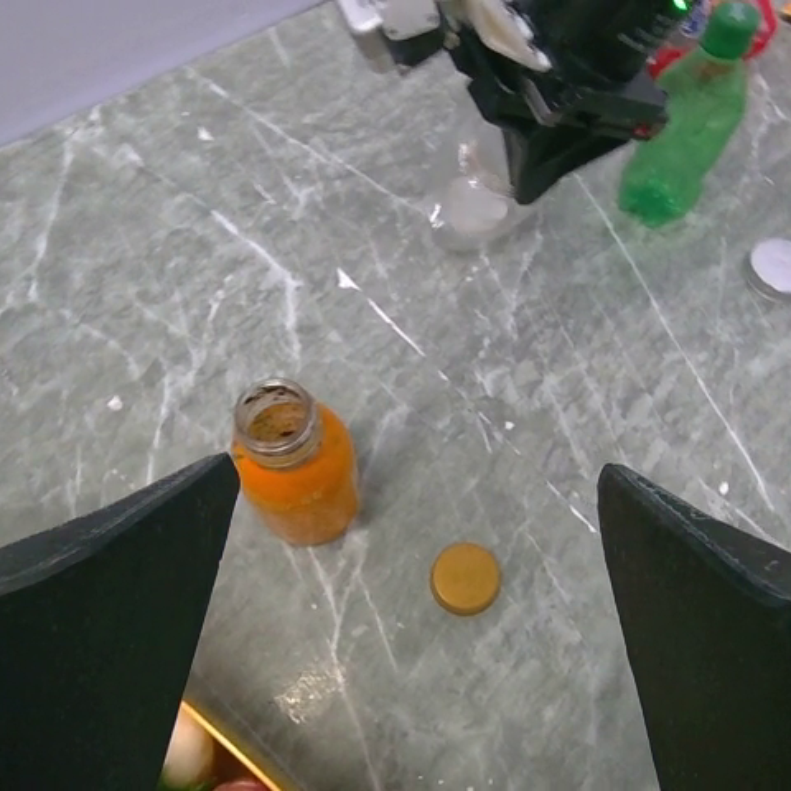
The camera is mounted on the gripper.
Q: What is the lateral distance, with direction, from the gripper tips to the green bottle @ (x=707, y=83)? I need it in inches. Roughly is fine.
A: 7 inches right.
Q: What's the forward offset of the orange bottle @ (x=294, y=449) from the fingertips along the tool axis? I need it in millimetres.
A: Approximately 89 millimetres.
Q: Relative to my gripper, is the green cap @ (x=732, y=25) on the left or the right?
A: Right.
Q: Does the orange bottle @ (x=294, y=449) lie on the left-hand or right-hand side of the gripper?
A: Left.
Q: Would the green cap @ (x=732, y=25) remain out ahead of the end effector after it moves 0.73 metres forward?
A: No.
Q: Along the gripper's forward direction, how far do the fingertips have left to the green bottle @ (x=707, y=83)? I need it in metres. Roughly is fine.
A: Approximately 0.34 metres.
